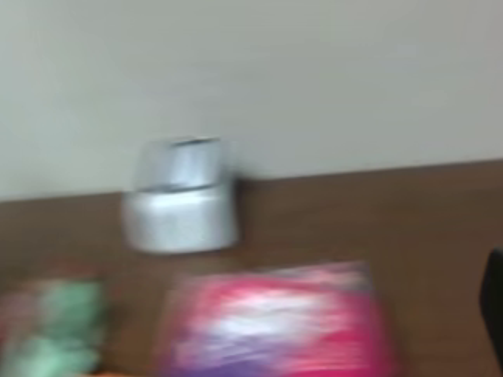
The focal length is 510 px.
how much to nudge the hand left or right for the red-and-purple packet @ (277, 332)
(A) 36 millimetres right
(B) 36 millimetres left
A
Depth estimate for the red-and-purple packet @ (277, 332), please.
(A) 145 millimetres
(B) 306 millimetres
B
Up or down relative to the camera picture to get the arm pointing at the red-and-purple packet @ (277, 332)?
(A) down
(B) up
A
